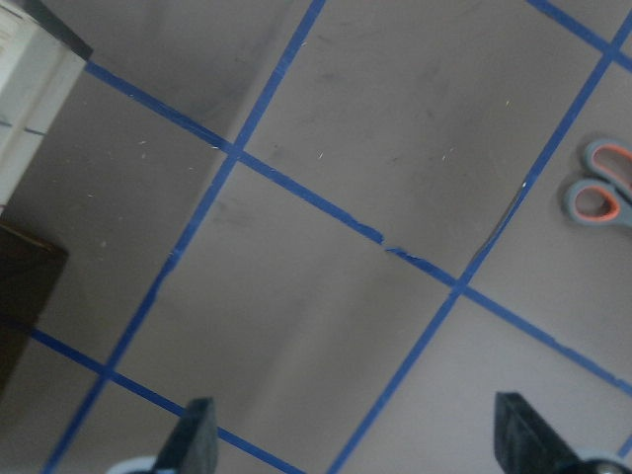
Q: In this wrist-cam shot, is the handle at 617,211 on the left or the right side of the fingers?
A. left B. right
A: B.
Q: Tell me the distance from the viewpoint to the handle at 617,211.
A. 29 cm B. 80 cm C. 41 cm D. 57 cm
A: C.
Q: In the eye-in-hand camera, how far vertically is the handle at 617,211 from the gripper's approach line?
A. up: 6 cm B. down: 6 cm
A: A.
